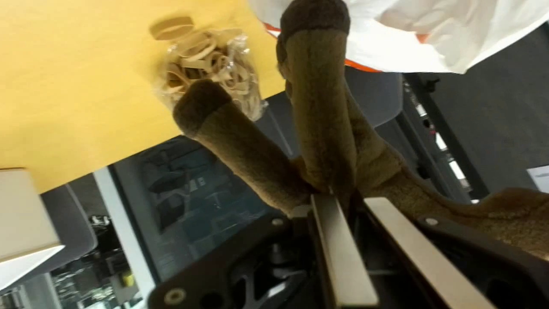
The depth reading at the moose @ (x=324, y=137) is 6in.
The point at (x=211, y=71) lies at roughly 19in from the camera.
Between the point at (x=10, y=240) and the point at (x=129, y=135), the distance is 11in.
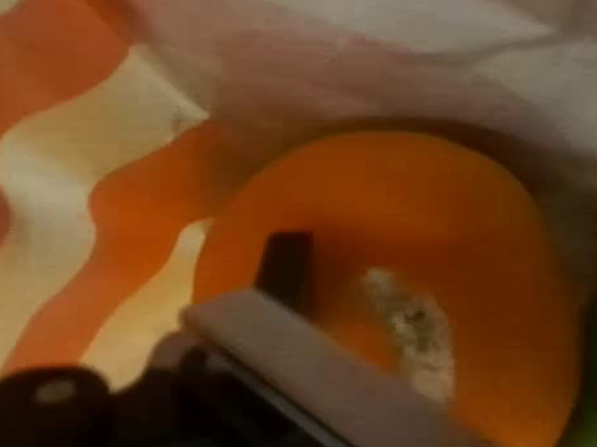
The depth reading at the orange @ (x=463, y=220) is 6in.
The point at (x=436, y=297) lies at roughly 6in from the camera.
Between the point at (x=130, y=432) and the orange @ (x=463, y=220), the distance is 3in.
